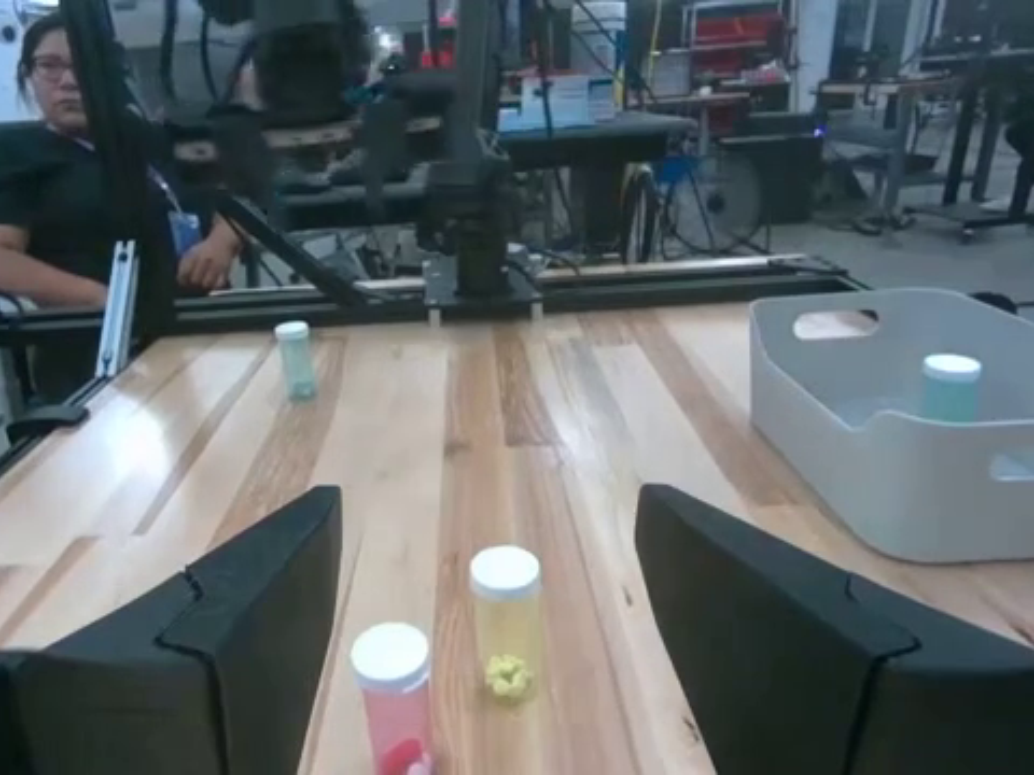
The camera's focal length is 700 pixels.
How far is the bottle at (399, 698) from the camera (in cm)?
23.7
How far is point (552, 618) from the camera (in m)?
0.330
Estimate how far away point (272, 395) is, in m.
0.596
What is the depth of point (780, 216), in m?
3.575
